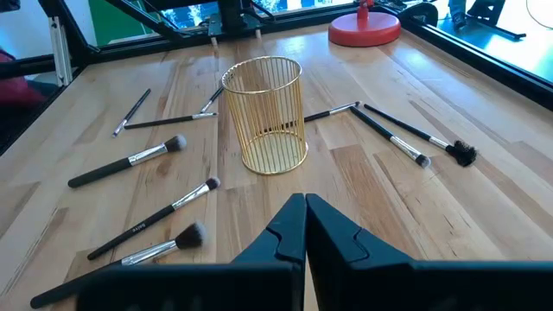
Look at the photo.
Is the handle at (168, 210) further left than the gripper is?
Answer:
Yep
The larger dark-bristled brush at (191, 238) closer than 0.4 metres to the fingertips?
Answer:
Yep
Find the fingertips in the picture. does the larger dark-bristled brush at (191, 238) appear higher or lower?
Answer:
Lower
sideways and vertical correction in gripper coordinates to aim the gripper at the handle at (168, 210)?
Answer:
12.5 centimetres left; 9.4 centimetres down
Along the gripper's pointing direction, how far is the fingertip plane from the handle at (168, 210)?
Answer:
15.0 centimetres
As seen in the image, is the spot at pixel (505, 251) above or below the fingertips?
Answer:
Below
